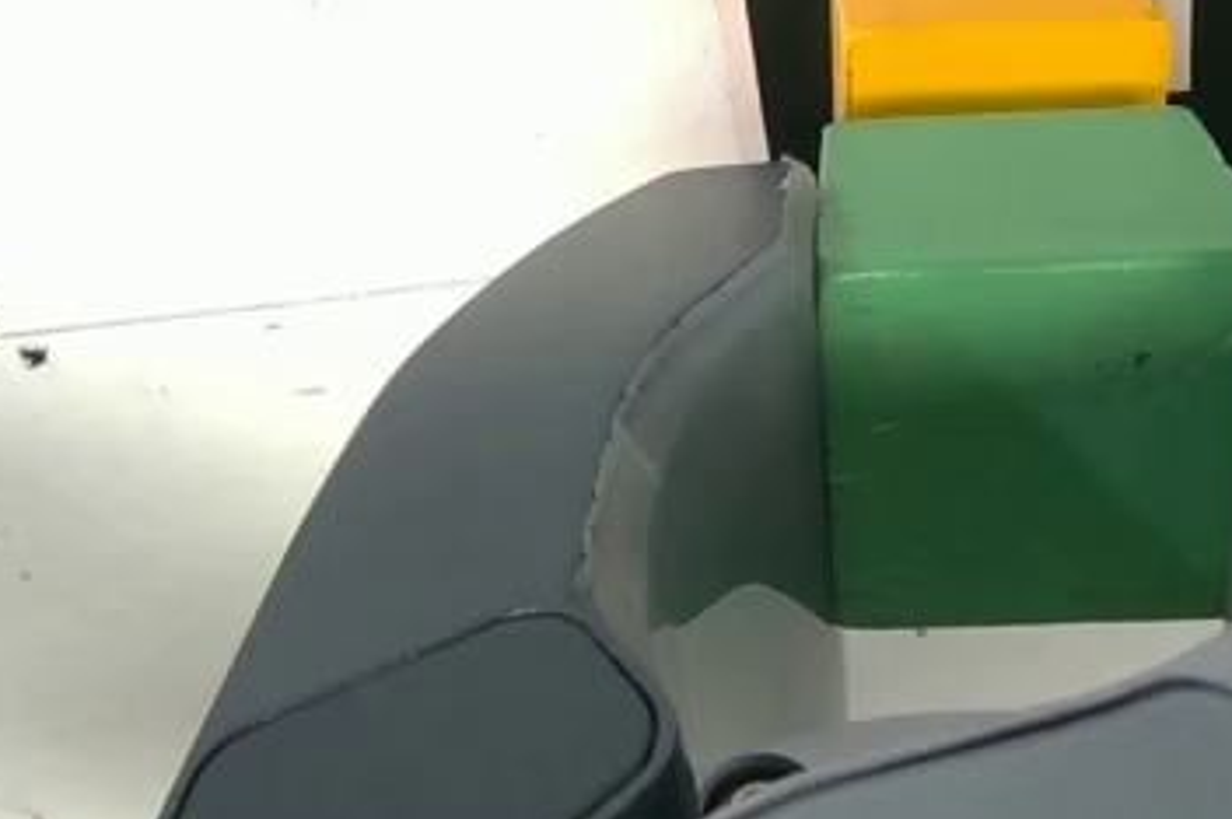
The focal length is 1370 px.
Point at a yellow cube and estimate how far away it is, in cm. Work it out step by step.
Position in the image: (943, 22)
Opposite edges: (833, 30), (1168, 23)
Span in pixels = sqrt((1168 - 833)^2 + (30 - 23)^2) = 335 px
Real span ≈ 3.9 cm
Distance = focal length * real span / span in pixels = 1370 * 3.9 / 335 = 15.9 cm
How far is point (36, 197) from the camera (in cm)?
25.8
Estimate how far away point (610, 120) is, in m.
0.254
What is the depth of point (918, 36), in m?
0.158
